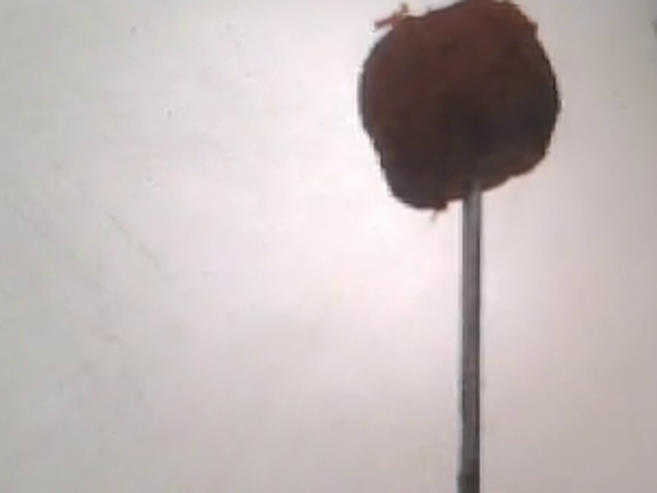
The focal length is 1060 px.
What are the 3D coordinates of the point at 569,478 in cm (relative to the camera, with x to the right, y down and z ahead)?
(10.0, 9.7, 43.1)

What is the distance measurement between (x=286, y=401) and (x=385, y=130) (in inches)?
8.93

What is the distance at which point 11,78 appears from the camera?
310 millimetres

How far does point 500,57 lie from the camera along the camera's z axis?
0.117 m

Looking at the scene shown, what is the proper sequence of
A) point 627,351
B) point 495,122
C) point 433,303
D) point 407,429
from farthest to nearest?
point 627,351 → point 433,303 → point 407,429 → point 495,122

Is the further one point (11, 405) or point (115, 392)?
point (115, 392)

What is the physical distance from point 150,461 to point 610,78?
0.399 meters

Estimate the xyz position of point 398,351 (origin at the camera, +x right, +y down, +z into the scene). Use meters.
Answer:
(0.025, 0.038, 0.384)

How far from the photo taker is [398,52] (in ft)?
0.393

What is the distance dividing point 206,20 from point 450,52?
269 millimetres

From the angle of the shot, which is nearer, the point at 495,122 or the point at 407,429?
the point at 495,122

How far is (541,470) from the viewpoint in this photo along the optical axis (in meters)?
0.420

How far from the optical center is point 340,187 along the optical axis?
0.393 m

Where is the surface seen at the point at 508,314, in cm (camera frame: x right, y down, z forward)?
(7.6, 2.9, 44.2)

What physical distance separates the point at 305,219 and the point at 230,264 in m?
0.043

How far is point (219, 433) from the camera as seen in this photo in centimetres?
31.5

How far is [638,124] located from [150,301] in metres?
0.380

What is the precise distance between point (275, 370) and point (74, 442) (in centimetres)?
7.5

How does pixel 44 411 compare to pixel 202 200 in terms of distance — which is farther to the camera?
pixel 202 200

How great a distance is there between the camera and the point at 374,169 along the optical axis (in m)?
0.412

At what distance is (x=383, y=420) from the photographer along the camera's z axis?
0.365m

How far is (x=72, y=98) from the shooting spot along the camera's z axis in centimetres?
32.2

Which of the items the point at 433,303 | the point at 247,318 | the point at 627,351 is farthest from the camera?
the point at 627,351
